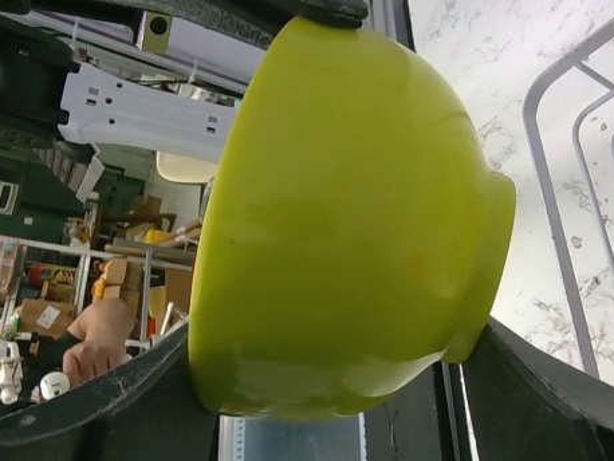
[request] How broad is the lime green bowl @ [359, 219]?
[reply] 2.5 in
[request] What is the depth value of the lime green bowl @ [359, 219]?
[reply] 3.9 in
